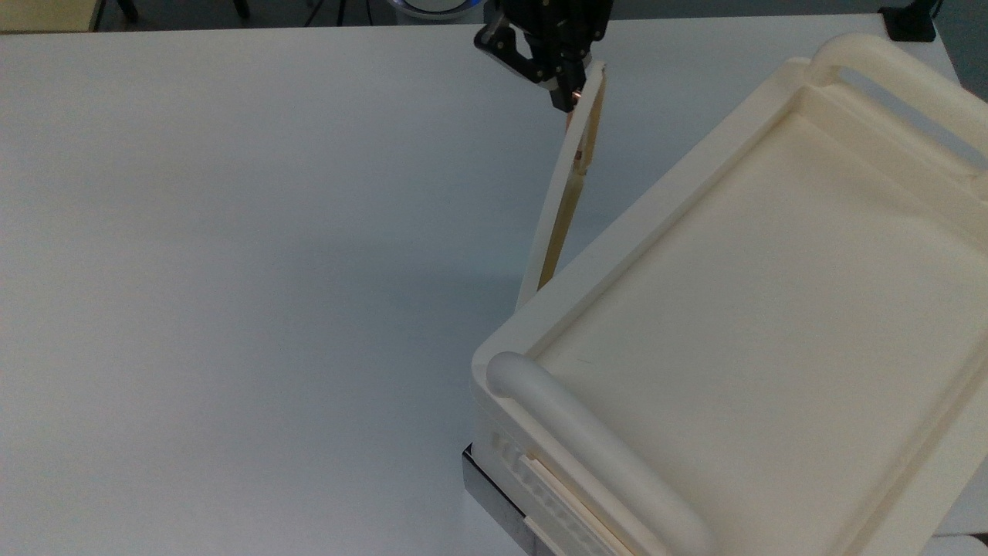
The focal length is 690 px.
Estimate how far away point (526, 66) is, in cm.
53.6
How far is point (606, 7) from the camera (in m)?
0.55
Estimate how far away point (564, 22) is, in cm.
54.0
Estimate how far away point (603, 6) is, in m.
0.55
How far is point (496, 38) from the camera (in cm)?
50.9
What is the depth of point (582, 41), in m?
0.55
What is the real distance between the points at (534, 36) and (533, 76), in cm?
3.4
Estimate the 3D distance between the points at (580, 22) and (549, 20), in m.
0.03
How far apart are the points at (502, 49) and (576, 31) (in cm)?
6.7
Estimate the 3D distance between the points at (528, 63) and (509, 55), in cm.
2.0
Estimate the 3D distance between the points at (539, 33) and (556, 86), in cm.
5.1
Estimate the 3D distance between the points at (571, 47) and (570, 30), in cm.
2.1
